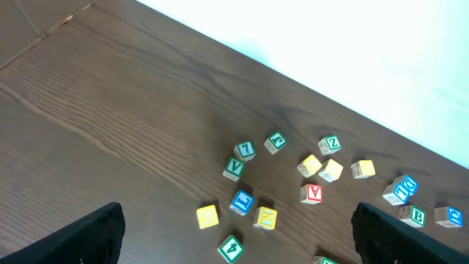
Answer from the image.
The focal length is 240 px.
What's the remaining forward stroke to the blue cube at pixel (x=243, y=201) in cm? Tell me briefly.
Close to 23.9 cm.
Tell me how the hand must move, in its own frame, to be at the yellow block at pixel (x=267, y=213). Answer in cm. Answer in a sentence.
You'd move 5.4 cm right, 22.8 cm down and 22.9 cm forward.
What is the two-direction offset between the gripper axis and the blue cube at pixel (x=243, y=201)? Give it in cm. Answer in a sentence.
To line the gripper up with the blue cube at pixel (x=243, y=201) in its own frame, it should move 1.3 cm right and 20.9 cm down.
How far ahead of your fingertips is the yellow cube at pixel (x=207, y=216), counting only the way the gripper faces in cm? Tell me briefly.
Roughly 21.2 cm ahead of the tips.
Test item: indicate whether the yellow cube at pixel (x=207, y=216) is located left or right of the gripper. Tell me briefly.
Left, I think.
